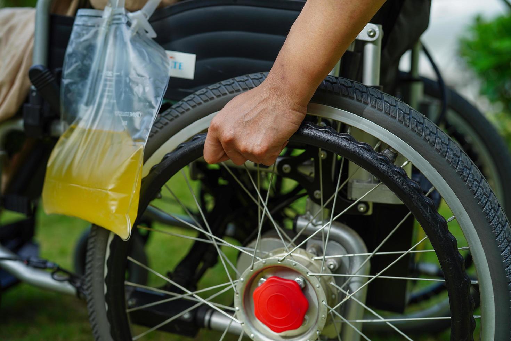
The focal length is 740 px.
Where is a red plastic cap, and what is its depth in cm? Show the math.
Location: (280, 304)
Edges: (262, 284), (299, 326)
Apparent size = sqrt((299 - 262)^2 + (326 - 284)^2) = 56 px
True size: about 7.2 cm
Depth = focal length * true size / apparent size = 740 * 7.2 / 56 = 95.1 cm
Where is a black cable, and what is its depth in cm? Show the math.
Location: (440, 86)
Edges: (421, 42), (444, 119)
Apparent size = sqrt((444 - 421)^2 + (119 - 42)^2) = 80 px
True size: about 13.4 cm
Depth = focal length * true size / apparent size = 740 * 13.4 / 80 = 124.0 cm
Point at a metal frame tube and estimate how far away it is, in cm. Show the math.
Location: (415, 76)
Edges: (415, 109), (417, 41)
Apparent size = sqrt((417 - 415)^2 + (109 - 41)^2) = 68 px
True size: about 11.6 cm
Depth = focal length * true size / apparent size = 740 * 11.6 / 68 = 126.2 cm
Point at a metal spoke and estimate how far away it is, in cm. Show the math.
Location: (382, 277)
Edges: (307, 274), (477, 282)
Apparent size = sqrt((477 - 307)^2 + (282 - 274)^2) = 170 px
True size: about 21.8 cm
Depth = focal length * true size / apparent size = 740 * 21.8 / 170 = 94.9 cm
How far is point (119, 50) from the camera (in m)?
1.001
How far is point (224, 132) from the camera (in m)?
0.870
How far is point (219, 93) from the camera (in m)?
0.932
